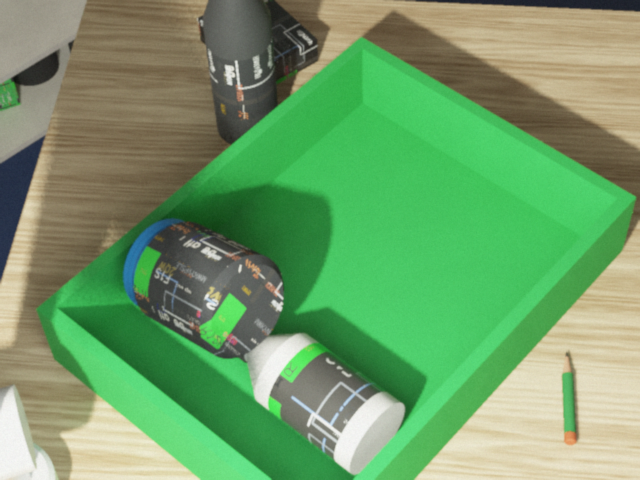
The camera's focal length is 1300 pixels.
Is the bottle located at x=323, y=398 out past 40 cm from the camera? Yes
Depth estimate for the jar located at x=204, y=287, please. In cm, please. 96.7 cm
How much distance lies between the pen located at x=568, y=403 and the bottle located at x=323, y=398, point to point? In cm, please. 20.4 cm
From this vantage point, how far off is the pen located at x=568, y=403? In cm, please. 103.9 cm
Point x=177, y=13 is how far from the jar located at x=204, y=287? In cm, please. 46.6 cm
Estimate the camera's range to point x=411, y=133. In cm, please. 122.9 cm
